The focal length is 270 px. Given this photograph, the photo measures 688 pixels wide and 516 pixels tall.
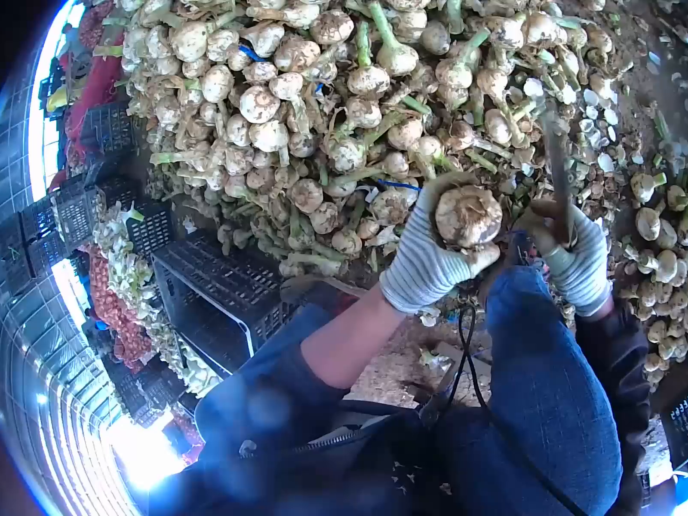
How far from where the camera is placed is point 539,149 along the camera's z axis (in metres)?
0.33

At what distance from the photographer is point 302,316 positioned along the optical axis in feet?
1.83

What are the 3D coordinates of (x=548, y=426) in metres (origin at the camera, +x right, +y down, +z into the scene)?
(0.153, 0.131, 0.126)

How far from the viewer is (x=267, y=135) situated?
12.46 inches

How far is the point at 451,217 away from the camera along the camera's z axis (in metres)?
0.21

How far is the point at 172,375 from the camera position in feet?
6.33

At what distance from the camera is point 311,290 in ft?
1.89

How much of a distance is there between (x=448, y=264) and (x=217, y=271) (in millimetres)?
607

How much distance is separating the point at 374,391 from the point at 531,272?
0.65 metres

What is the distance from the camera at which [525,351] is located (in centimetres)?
22.7

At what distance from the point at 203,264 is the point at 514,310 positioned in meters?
0.72

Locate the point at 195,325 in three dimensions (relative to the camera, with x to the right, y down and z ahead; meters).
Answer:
(-0.521, 0.223, 0.790)

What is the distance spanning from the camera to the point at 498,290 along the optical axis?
0.36 m

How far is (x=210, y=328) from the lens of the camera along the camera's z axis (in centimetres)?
78.5

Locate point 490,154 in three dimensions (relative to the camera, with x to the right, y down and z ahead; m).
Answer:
(0.247, -0.183, 0.380)

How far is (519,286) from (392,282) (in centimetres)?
21.7
